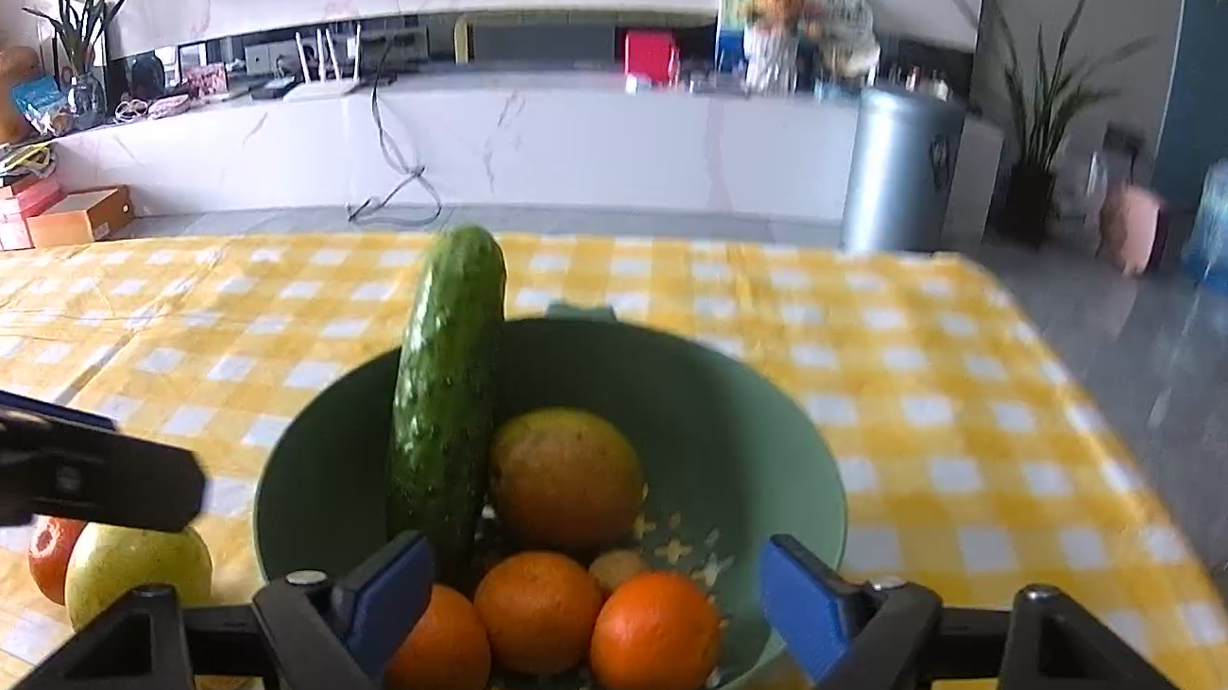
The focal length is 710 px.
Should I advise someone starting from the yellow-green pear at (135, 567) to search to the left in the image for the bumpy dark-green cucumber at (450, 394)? No
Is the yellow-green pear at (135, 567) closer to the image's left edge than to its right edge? Yes
